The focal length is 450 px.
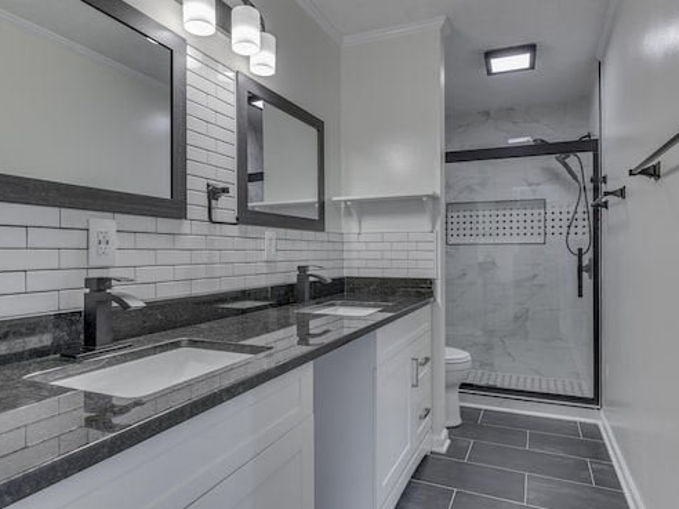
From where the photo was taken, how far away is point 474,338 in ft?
12.5

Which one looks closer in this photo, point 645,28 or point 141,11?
point 141,11

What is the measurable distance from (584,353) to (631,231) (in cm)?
171

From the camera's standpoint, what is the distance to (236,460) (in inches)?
37.1

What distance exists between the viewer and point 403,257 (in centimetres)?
268

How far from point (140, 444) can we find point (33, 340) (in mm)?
587

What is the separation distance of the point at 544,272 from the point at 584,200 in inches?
24.9

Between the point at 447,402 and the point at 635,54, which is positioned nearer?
the point at 635,54

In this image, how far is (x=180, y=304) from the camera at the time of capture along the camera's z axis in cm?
155

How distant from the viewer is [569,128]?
3.93 m

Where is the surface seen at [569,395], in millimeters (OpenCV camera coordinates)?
(1628, 996, 3172)

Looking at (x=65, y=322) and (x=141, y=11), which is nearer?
(x=65, y=322)

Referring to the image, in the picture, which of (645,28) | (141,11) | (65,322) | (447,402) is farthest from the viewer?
(447,402)

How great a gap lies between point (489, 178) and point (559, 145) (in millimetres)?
636

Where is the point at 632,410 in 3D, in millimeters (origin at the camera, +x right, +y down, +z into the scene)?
(1292, 687, 1970)

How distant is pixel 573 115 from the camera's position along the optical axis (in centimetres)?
391

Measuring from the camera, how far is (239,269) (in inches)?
74.5

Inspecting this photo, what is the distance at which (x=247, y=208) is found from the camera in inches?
75.2

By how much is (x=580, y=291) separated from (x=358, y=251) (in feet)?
6.11

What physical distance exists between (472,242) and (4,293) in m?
3.34

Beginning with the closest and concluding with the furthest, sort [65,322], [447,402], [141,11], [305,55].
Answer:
[65,322] < [141,11] < [305,55] < [447,402]

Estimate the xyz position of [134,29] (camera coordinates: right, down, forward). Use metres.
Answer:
(-0.64, -0.70, 1.40)

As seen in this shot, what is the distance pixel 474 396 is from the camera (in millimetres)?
3351
